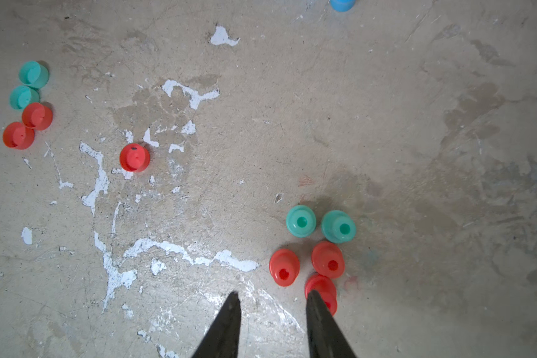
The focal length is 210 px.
Say how far the tool tip is from the single red cap. I need it in inches.
Answer: 7.7 inches.
